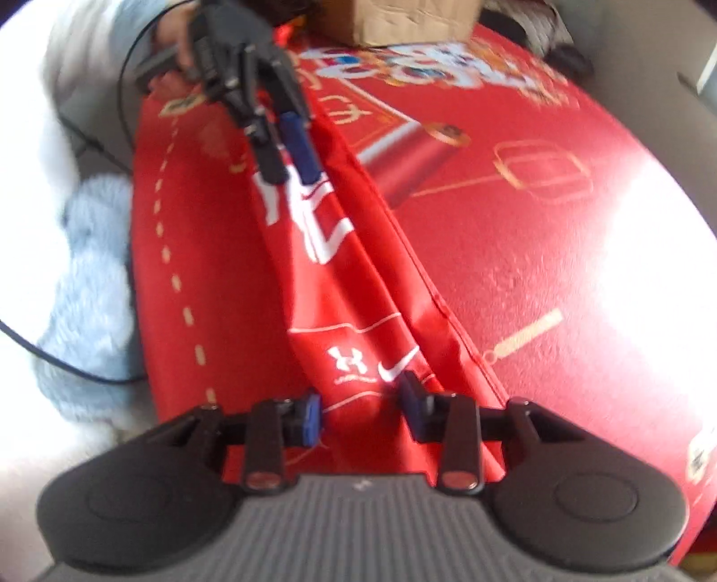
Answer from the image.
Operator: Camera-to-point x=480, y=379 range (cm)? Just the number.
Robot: 17.6
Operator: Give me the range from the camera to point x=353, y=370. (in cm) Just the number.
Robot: 15.1
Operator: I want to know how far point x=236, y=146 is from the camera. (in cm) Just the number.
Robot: 26.7
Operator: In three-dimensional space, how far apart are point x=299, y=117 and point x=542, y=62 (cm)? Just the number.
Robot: 65.8
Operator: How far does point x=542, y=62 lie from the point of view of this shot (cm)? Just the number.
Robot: 50.5
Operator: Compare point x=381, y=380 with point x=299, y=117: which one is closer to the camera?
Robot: point x=381, y=380
